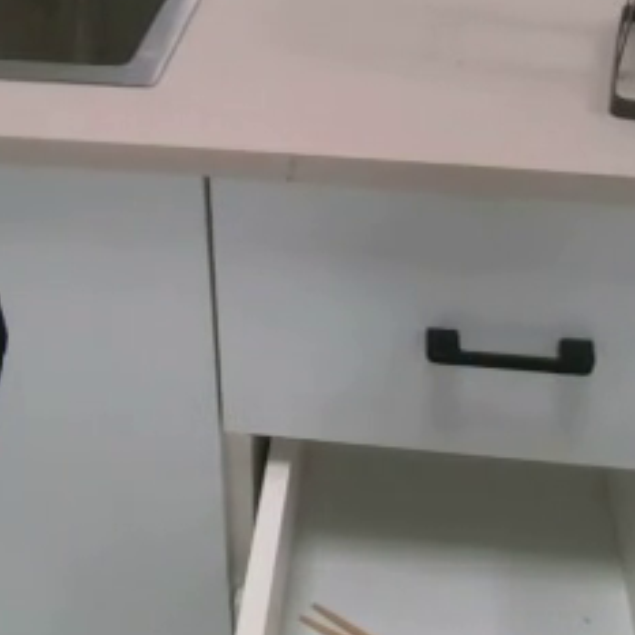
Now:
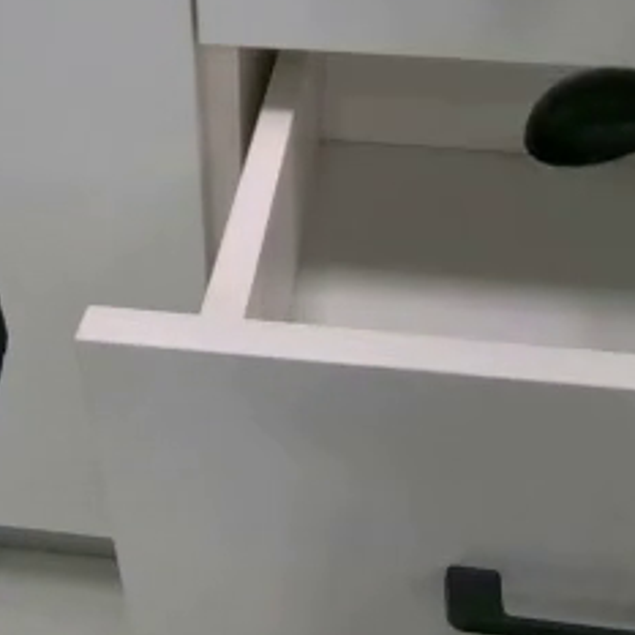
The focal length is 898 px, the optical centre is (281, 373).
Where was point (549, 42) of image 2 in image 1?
[467, 447]
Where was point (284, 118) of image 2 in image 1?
[284, 469]
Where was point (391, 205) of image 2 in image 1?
[366, 467]
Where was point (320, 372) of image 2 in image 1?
out of view
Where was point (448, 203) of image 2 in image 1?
[410, 464]
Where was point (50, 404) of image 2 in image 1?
[104, 623]
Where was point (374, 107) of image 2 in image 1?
hidden
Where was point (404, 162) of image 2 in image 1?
hidden
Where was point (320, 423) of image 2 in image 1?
out of view
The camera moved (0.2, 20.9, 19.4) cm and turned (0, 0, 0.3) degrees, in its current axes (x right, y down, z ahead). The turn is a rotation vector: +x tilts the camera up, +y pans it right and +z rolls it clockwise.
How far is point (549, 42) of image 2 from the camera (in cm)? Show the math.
Match in image 1: (467, 447)
Lens distortion: small
Without the rotation = (467, 447) rotated by (0, 0, -0.3) degrees = (467, 446)
Disparity in y = 446 − 42 = 404 px
Pixels from centre = 446 − 373 = 73 px
Depth = (focal length × move down − pixels from centre × move ahead) / disparity = (898 × 20.9 − 73 × 19.4) / 404 = (18768.2 − 1416.2) / 404 = 17352 / 404 = 43.0 cm
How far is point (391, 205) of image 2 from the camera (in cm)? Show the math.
Match in image 1: (366, 467)
Lens distortion: small
Without the rotation = (366, 467) rotated by (0, 0, -0.3) degrees = (366, 467)
Disparity in y = 467 − 205 = 262 px
Pixels from centre = 467 − 373 = 94 px
Depth = (focal length × move down − pixels from centre × move ahead) / disparity = (898 × 20.9 − 94 × 19.4) / 262 = (18768.2 − 1823.6) / 262 = 16944.6 / 262 = 64.7 cm
